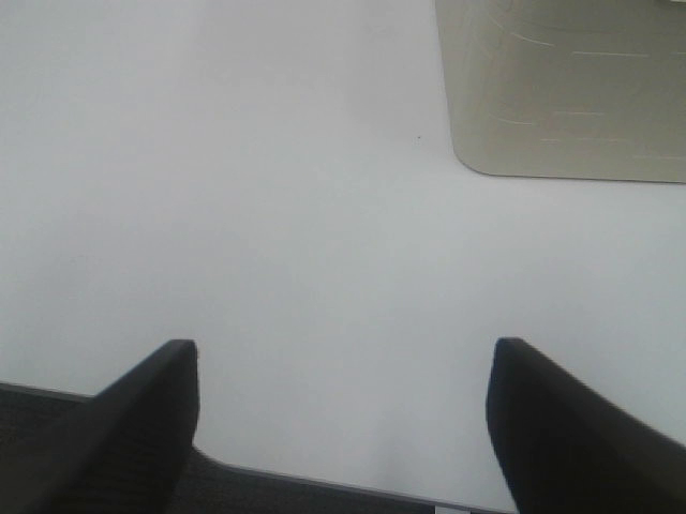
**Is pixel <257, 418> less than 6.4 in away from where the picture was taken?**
No.

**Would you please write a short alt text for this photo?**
A beige container sits at the top right of a mostly empty white surface, with two dark gripper fingers at the bottom of the view.

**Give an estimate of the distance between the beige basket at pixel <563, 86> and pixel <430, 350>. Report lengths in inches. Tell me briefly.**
Best guess: 7.5 in.

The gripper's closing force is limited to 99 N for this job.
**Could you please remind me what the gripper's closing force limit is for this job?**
The closing force limit is 99 N.

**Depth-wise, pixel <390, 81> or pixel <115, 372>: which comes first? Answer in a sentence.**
The closer one is pixel <115, 372>.

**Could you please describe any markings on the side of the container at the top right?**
Its side has thin, straight horizontal lines on it.

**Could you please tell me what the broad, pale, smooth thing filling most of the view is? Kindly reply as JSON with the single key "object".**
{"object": "tabletop"}

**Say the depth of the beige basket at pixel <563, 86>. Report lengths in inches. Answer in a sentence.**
The depth is 13.7 in.

